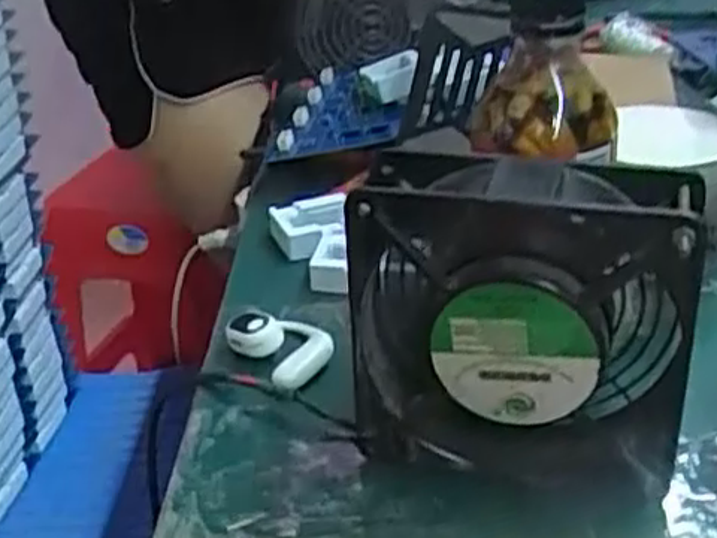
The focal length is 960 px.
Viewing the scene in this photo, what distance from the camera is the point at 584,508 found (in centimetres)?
35.2

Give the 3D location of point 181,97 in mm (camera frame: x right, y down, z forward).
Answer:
(-188, -182, 1020)

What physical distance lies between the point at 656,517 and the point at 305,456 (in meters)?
0.139

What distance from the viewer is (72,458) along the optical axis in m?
0.898

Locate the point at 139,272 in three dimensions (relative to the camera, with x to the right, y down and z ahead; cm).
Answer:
(-28.5, 0.5, 125.2)

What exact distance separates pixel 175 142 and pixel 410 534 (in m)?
0.792

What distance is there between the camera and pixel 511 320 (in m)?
0.331

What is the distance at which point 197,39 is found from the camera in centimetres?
92.0

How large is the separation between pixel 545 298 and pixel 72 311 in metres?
1.136

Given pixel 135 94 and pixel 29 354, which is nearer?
pixel 29 354

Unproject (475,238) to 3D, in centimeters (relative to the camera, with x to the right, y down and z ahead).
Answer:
(4.3, -1.1, 35.1)

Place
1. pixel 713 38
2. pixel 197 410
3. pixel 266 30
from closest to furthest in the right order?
pixel 197 410
pixel 713 38
pixel 266 30

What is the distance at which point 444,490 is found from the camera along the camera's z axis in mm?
368

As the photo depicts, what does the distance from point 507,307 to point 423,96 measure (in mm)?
253

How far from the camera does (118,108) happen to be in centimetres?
115.9

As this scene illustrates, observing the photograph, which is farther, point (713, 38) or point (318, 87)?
point (713, 38)

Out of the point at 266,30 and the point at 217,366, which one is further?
the point at 266,30

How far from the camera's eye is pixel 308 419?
41.0cm

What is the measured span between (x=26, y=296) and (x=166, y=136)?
1.033ft

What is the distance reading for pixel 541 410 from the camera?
13.63 inches

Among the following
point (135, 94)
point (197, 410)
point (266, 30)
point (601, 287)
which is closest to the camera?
point (601, 287)

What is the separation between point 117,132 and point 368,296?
899 millimetres

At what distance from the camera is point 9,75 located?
0.787m
